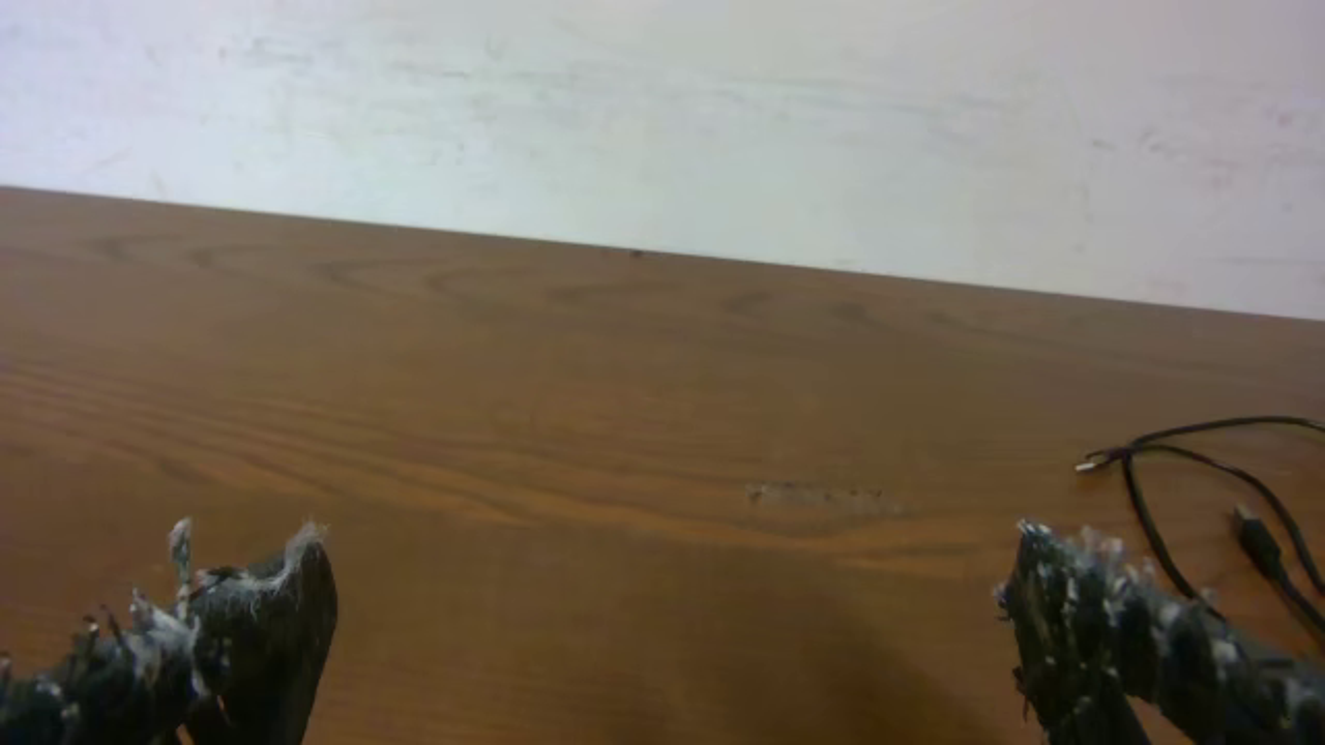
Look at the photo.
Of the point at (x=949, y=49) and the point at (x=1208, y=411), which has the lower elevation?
point at (x=1208, y=411)
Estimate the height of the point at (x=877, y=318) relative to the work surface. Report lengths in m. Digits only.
0.000
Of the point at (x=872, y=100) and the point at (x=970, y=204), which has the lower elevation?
point at (x=970, y=204)
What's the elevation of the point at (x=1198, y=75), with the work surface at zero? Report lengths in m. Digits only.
0.183
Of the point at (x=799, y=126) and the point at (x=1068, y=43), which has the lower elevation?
point at (x=799, y=126)
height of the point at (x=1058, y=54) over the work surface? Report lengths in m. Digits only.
0.189
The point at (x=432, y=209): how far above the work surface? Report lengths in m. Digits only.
0.020
